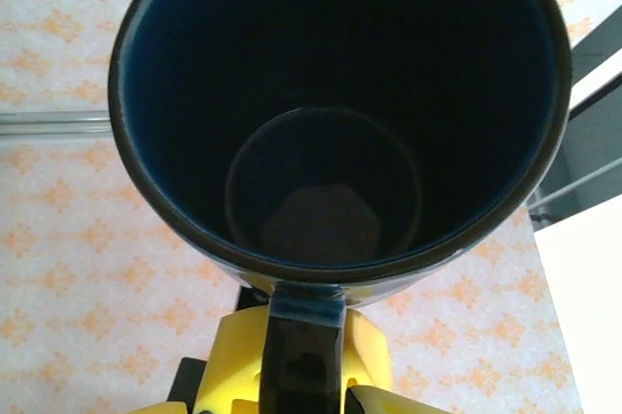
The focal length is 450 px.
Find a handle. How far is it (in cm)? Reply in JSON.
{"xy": [300, 381], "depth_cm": 8.6}
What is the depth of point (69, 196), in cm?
75.1
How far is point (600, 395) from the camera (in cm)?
190.5
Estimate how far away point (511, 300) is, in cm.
77.8
